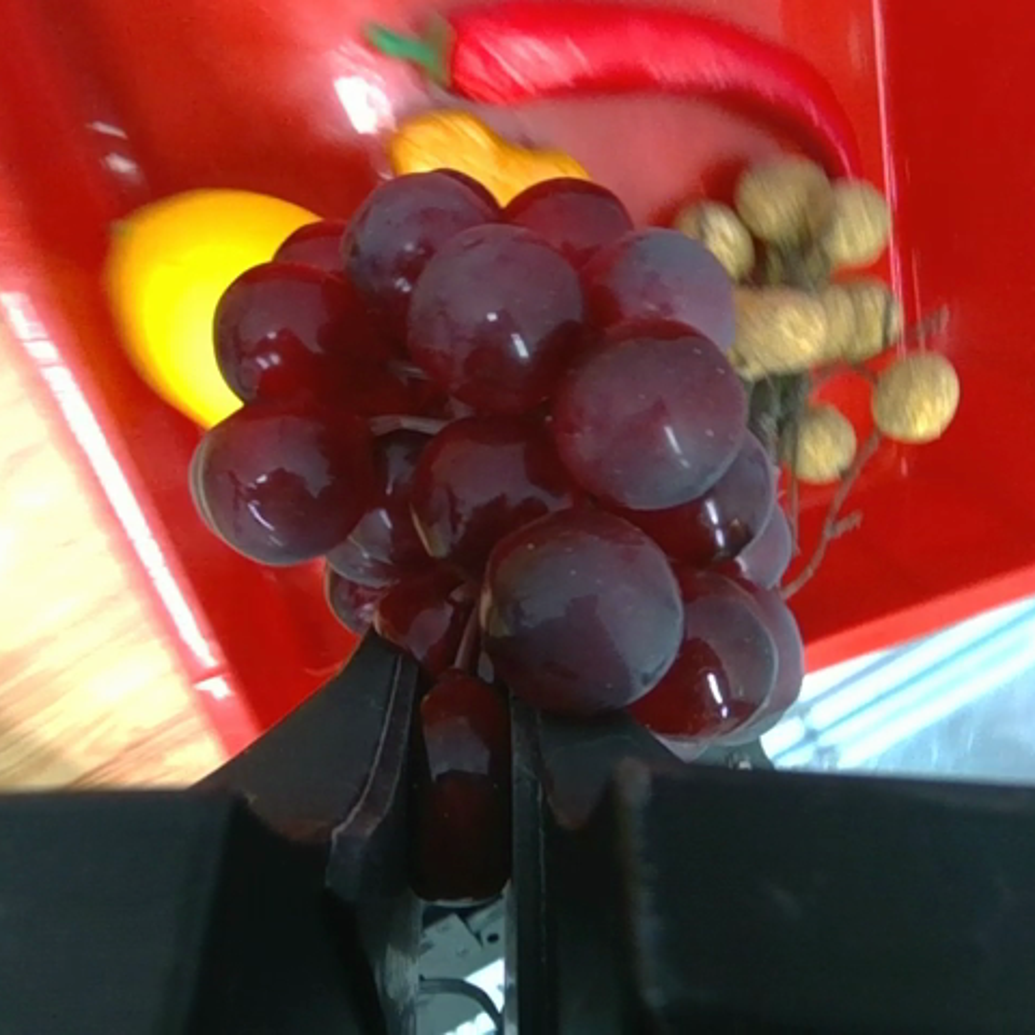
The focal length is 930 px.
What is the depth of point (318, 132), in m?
0.286
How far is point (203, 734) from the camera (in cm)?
36.9
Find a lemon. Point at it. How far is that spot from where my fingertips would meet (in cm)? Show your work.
Where the fingertips would meet: pixel (457, 621), depth ~ 14.9 cm
Lemon: pixel (201, 236), depth ~ 24.2 cm
Forward = object depth - fingertip depth = 24.2 - 14.9 = 9.3 cm
Right of the fingertips ~ -6.7 cm
Down from the fingertips ~ -8.9 cm
Straight-line distance = sqrt(forward**2 + right**2 + down**2) = sqrt(9.3**2 + (-6.7)**2 + (-8.9)**2) = 14.5 cm
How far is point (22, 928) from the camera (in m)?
0.031
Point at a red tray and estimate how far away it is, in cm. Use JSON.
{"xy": [98, 106], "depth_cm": 27.0}
